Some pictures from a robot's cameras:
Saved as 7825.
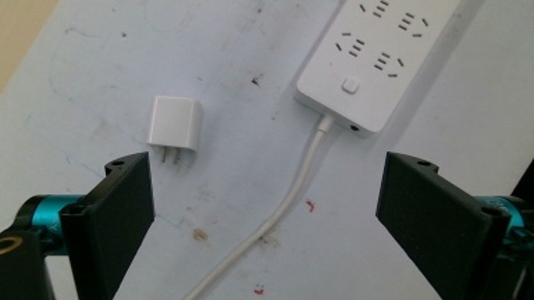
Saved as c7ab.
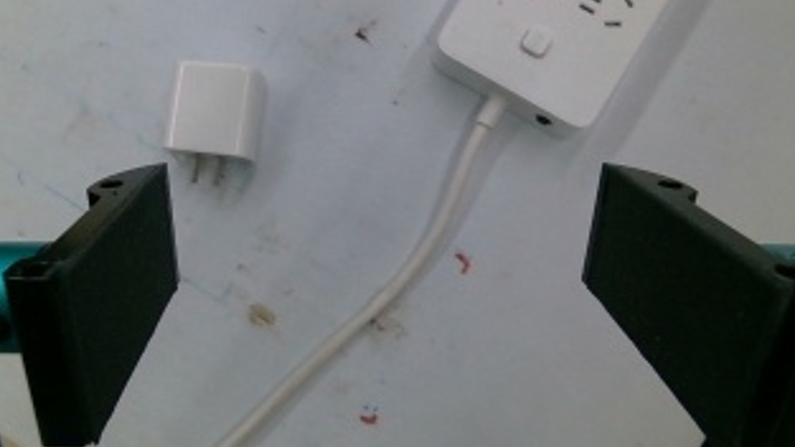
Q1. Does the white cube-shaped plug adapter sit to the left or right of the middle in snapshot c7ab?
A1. left

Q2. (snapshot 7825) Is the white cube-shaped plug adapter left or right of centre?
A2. left

